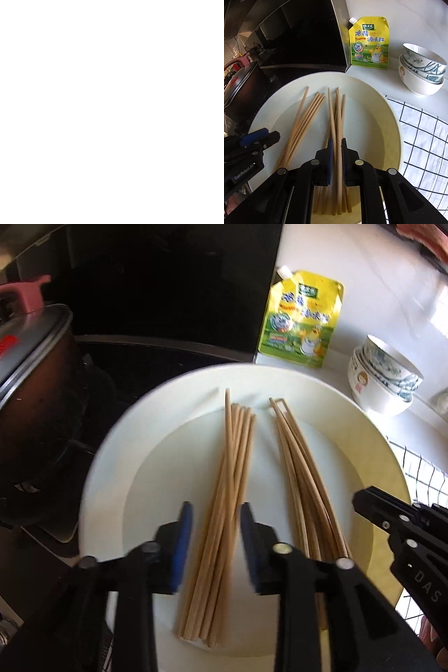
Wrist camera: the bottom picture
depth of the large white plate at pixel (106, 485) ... 14.2 centimeters.
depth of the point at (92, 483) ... 12.6 centimeters.
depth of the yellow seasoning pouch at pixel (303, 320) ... 29.6 centimeters.
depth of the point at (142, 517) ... 17.0 centimeters.
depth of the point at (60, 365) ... 12.3 centimeters.
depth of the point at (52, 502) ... 17.0 centimeters.
